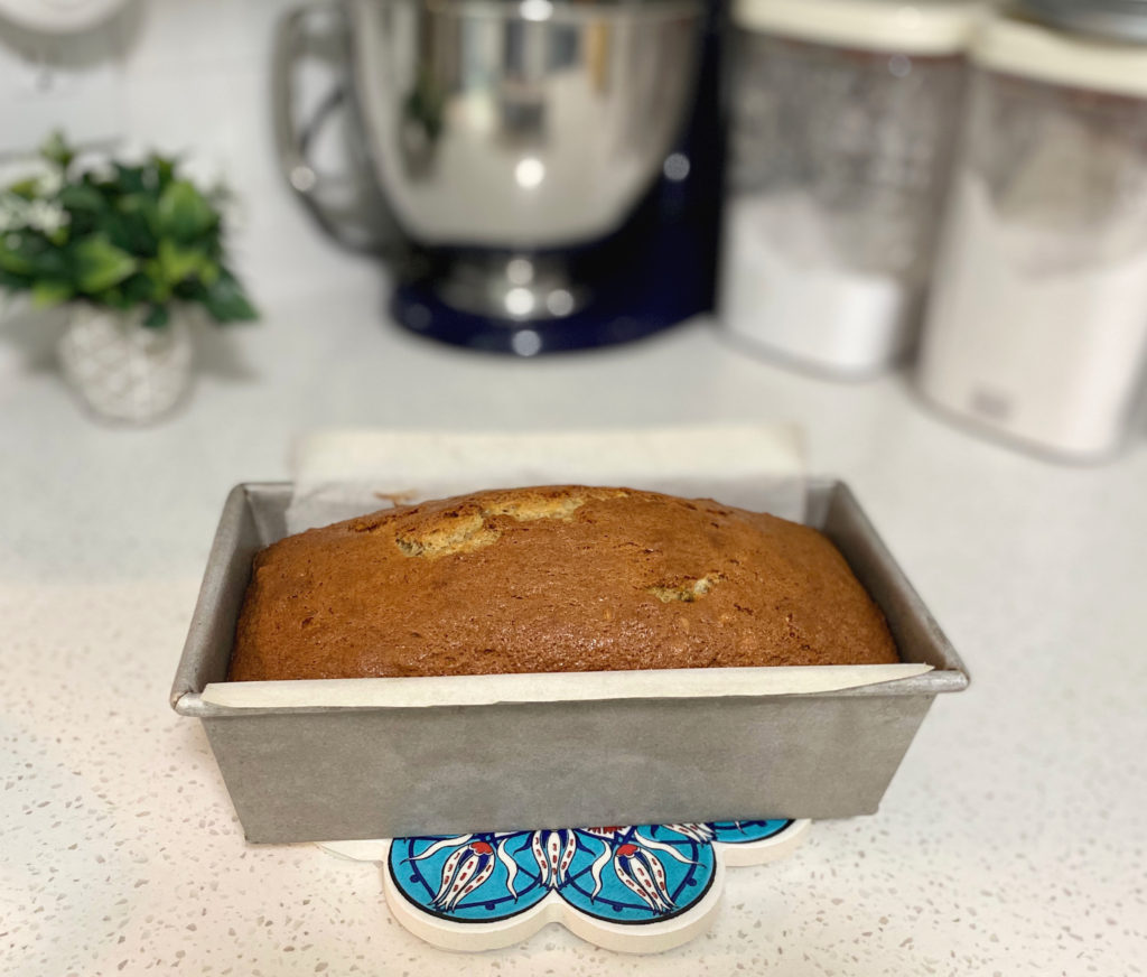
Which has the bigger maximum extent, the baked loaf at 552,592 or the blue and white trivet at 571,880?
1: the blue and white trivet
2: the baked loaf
2

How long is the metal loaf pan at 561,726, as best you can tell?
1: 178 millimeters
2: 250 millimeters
2

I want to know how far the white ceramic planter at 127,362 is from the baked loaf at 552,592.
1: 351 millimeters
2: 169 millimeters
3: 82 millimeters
1

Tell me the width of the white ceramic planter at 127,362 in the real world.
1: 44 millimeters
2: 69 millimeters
2

